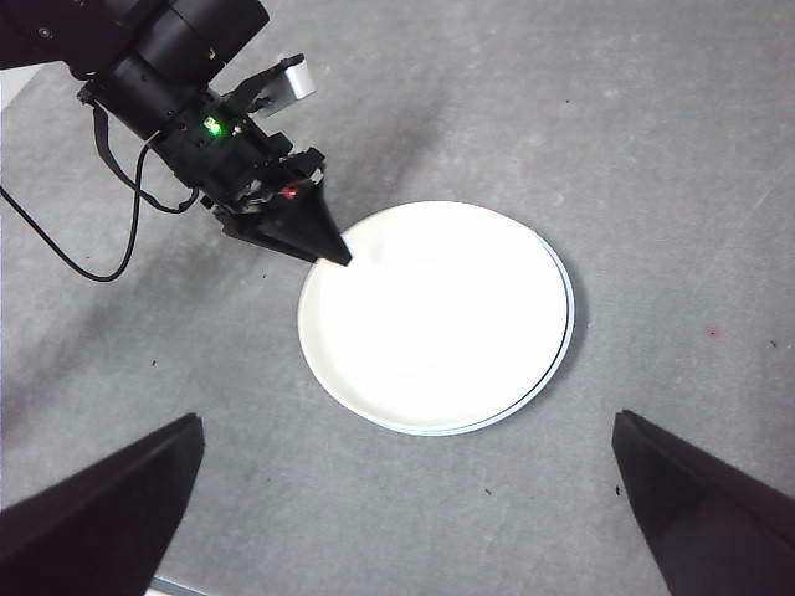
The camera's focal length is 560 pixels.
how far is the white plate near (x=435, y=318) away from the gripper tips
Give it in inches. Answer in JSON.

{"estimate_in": 13.0}

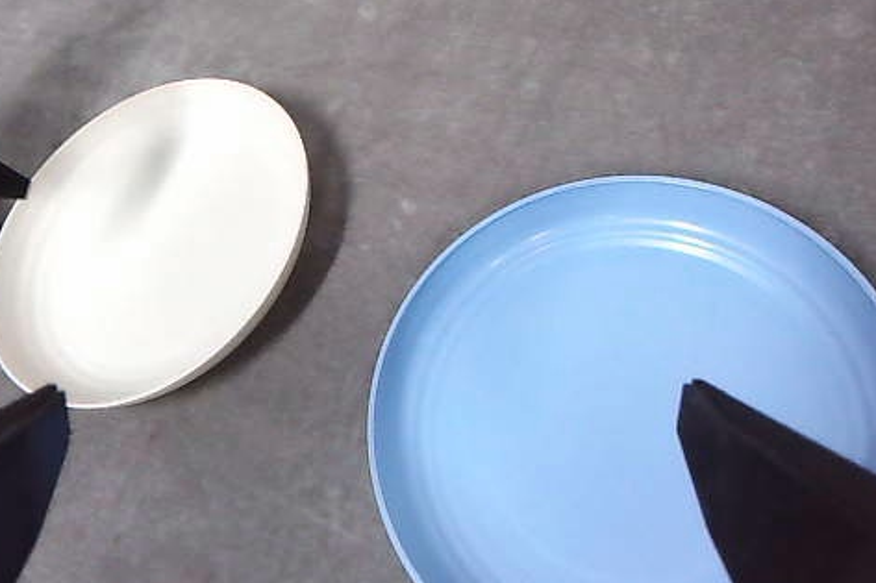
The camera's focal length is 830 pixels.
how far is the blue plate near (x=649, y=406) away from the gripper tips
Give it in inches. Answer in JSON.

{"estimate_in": 9.4}

